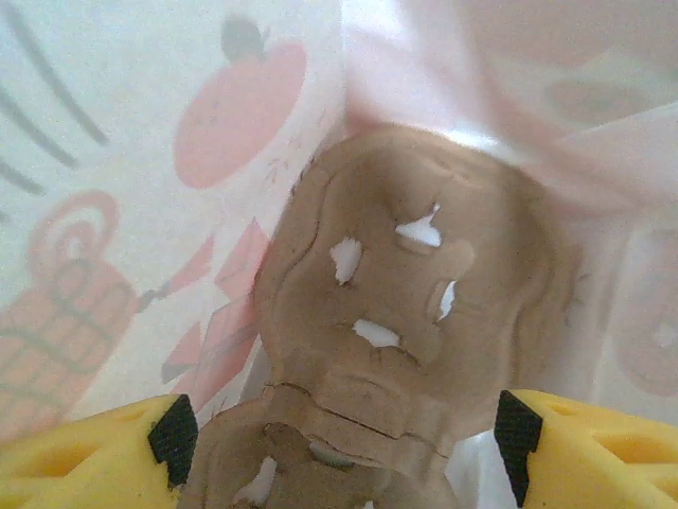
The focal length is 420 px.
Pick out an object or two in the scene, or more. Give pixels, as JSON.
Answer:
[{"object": "brown moulded-pulp cup carrier", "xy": [413, 308]}]

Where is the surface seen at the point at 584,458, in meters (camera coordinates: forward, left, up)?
(0.063, -0.037, -0.031)

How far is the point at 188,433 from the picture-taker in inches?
3.56

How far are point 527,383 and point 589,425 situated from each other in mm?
99

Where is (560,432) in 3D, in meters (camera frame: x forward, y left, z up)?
(0.070, -0.037, -0.030)

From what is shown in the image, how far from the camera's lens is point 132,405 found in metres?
0.083

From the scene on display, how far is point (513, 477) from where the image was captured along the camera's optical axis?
87mm

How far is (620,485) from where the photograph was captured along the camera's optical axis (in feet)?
0.184

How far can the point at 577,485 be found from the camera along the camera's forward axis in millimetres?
65

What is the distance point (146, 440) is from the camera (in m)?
0.073

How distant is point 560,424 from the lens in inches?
2.83

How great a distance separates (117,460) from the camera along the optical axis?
6.4cm

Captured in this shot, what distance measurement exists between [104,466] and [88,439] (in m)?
0.012
